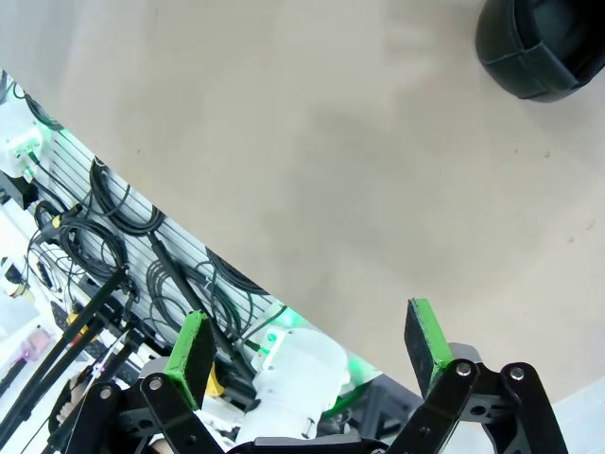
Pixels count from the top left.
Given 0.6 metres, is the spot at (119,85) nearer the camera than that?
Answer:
Yes.
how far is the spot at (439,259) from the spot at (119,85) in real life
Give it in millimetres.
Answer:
354 millimetres.
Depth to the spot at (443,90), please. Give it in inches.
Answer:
8.3 inches.
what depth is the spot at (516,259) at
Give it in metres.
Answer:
0.254 metres.
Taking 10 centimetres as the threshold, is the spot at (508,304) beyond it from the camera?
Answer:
Yes.
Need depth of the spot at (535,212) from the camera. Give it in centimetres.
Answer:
22.8 centimetres.
